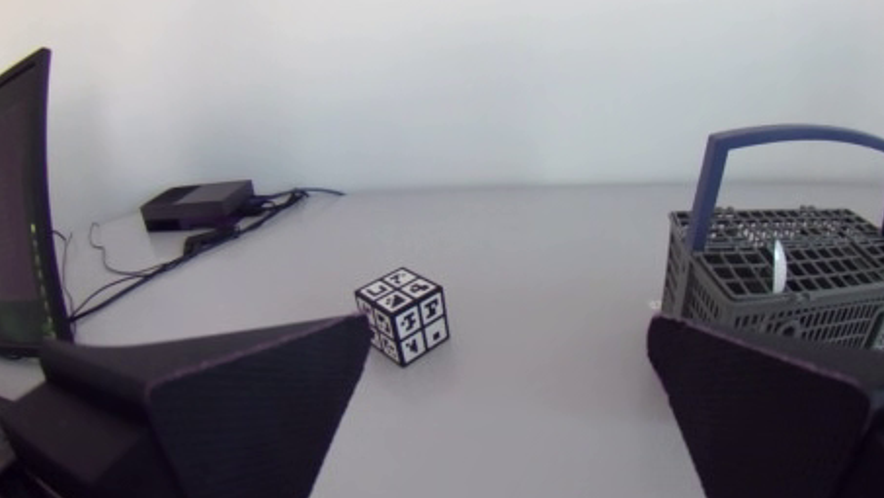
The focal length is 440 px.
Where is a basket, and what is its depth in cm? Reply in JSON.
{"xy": [849, 299], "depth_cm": 24.2}
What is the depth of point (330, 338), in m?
0.079
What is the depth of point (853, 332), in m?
0.258
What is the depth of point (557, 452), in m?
0.288
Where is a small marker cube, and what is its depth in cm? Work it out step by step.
Location: (399, 299)
Endpoints: (387, 276), (424, 351)
Span in the image = sqrt((424 - 387)^2 + (351 - 276)^2) = 84 px
Physical span: about 7.8 cm
Depth = focal length * physical span / span in the image = 440 * 7.8 / 84 = 40.9 cm
